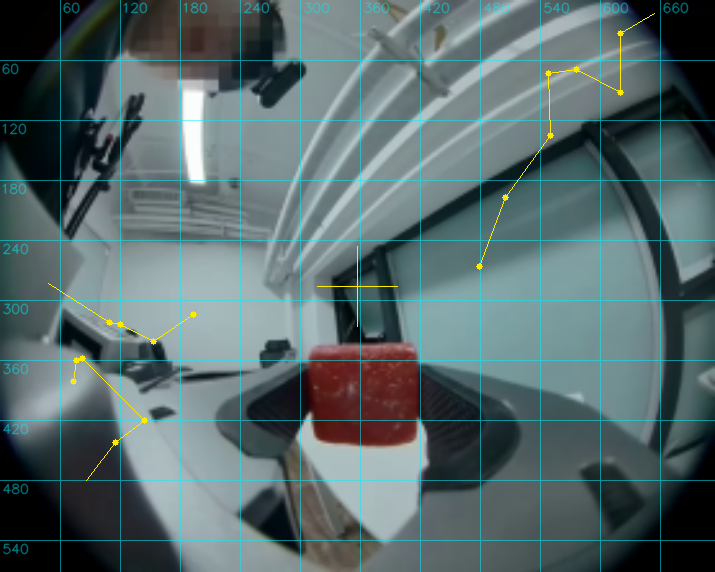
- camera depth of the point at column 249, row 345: 2.2 meters.
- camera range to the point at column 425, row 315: 1.2 meters.
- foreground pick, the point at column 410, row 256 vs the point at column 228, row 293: The point at column 410, row 256.
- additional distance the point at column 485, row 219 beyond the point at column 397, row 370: 0.7 meters.
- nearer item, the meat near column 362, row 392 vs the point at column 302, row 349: The meat near column 362, row 392.
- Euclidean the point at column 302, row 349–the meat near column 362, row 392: 2.6 meters.
